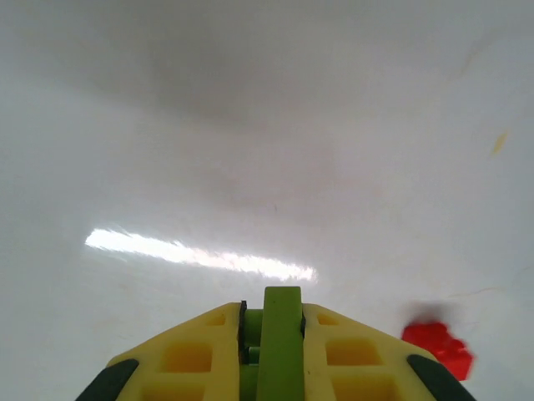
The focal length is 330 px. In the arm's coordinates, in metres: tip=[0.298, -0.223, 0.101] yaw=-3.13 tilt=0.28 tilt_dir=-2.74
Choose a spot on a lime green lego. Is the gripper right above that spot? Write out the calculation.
Lime green lego: at (280, 333)
Going straight down, the gripper lands at: (229, 216)
Error right in the picture ≈ -0.003 m
Error up in the picture ≈ 0.010 m (as if seen from straight overhead; perspective puts the point's pixel below the landing spot)
Picture right, in the arm's axes = (cos(yaw), sin(yaw)) = (cos(-3.13), sin(-3.13)) = (-1.000, -0.012)
Picture up, in the arm's axes = (-sin(yaw), cos(yaw)) = (0.012, -1.000)
Move = error right × picture right + error up × picture up = -0.003 × (-1.000, -0.012) + 0.010 × (0.012, -1.000) = (0.003, -0.010) m
Target = tip + move = (0.298, -0.223) + (0.003, -0.010) = (0.301, -0.233) m
Length of the move = √(0.003² + (-0.010)²) = 0.010 m
Lined up (within 0.02 m)? 0.010 < 0.02, so yes
